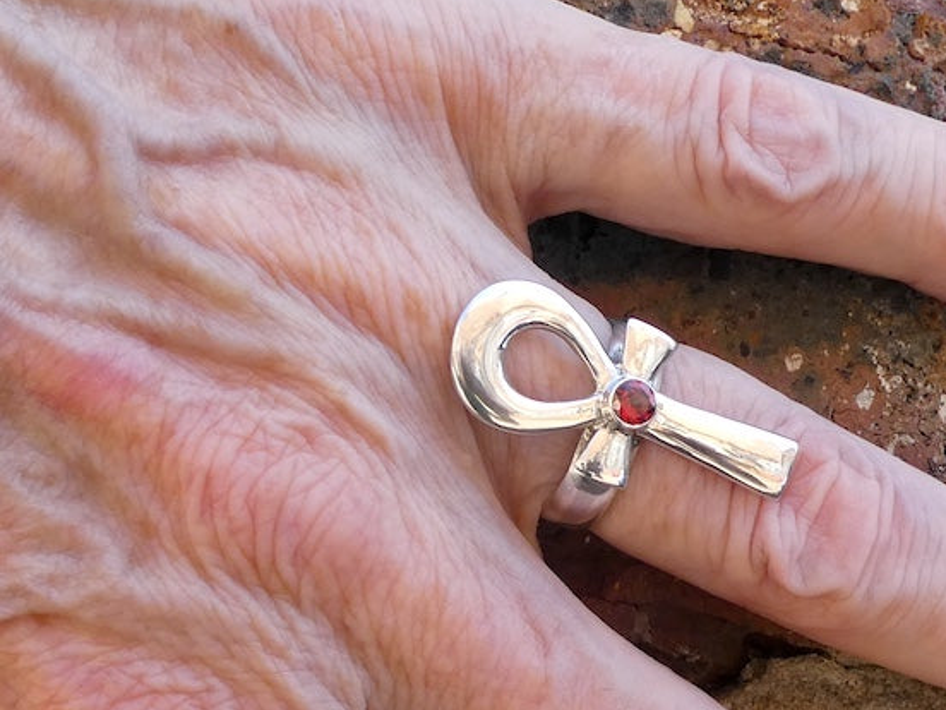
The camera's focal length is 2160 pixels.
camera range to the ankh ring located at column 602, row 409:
195 mm
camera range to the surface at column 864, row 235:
206 mm
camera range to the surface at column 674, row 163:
202 mm
